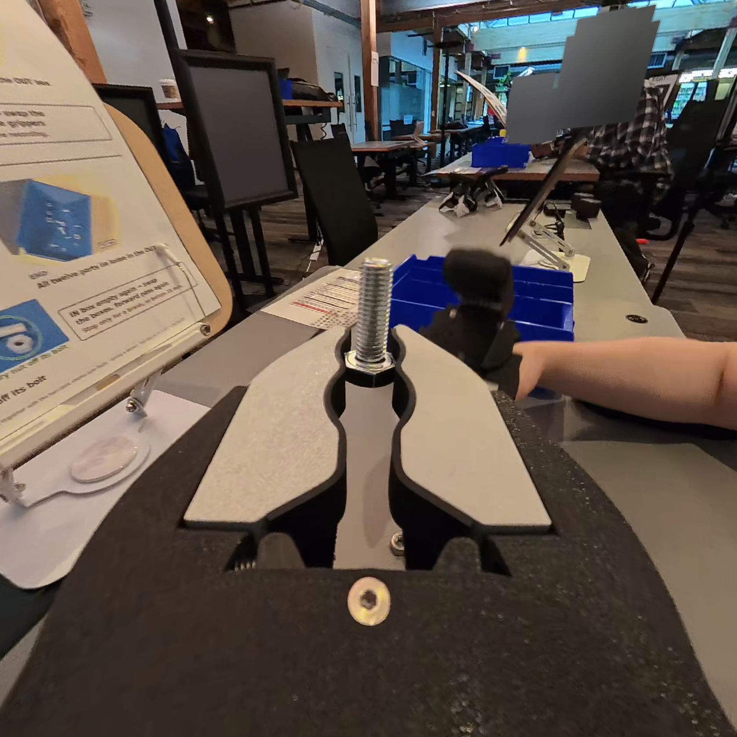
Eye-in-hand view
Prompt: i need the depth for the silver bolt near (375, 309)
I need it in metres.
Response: around 0.105 metres

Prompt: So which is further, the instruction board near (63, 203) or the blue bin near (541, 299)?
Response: the blue bin

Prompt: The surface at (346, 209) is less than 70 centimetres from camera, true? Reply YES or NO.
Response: NO

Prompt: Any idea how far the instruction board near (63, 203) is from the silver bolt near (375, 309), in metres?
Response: around 0.330 metres

